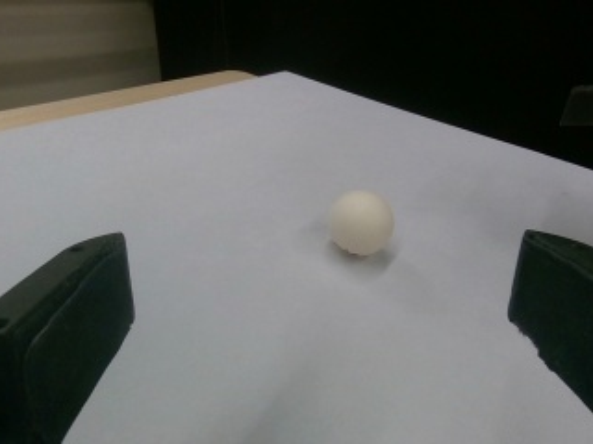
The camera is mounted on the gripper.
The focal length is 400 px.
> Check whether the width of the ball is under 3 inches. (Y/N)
Y
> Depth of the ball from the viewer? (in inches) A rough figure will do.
Somewhere near 9 inches.
